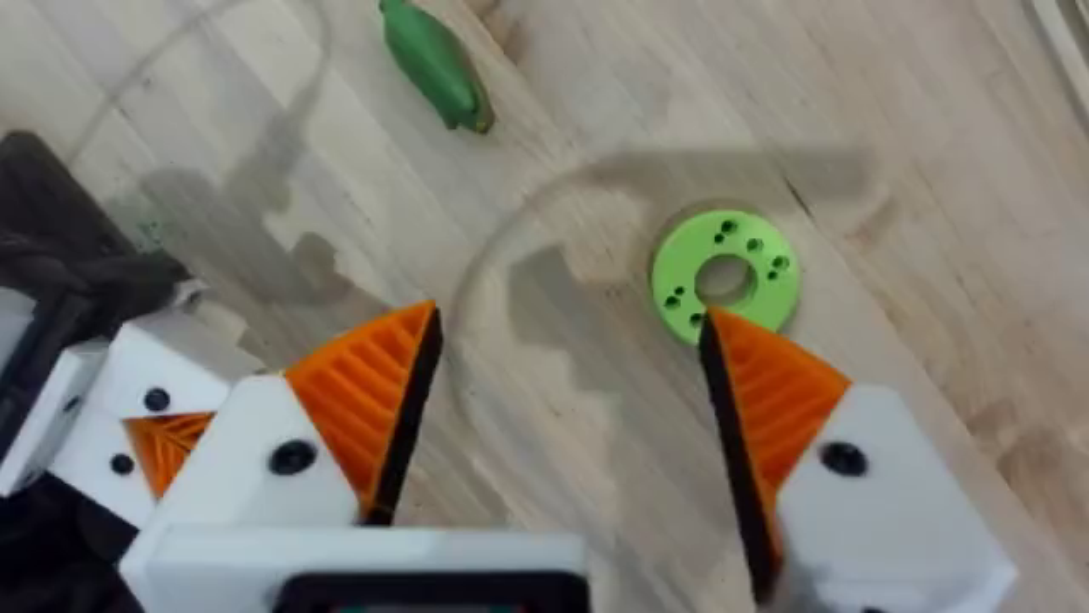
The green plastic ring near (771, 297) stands 2.0 centimetres high.
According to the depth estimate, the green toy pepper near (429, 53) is 35.9 centimetres from the camera.
